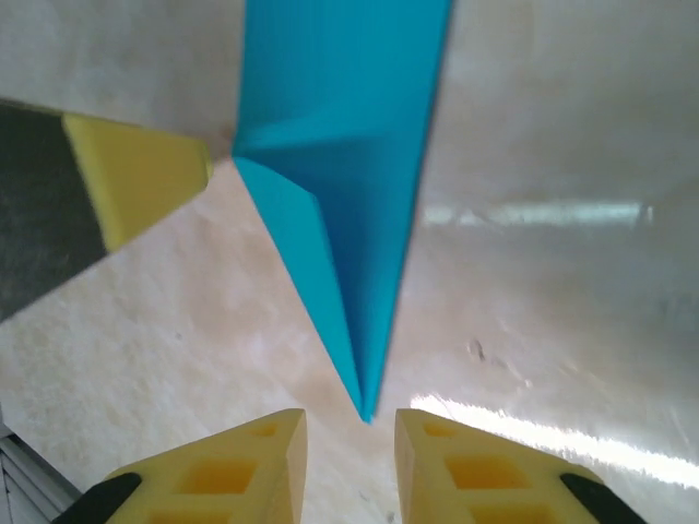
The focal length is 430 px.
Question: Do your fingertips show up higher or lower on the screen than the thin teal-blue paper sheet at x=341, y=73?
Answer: lower

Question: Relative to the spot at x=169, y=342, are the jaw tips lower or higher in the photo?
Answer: lower

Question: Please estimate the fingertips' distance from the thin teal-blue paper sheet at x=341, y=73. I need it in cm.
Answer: roughly 11.9 cm

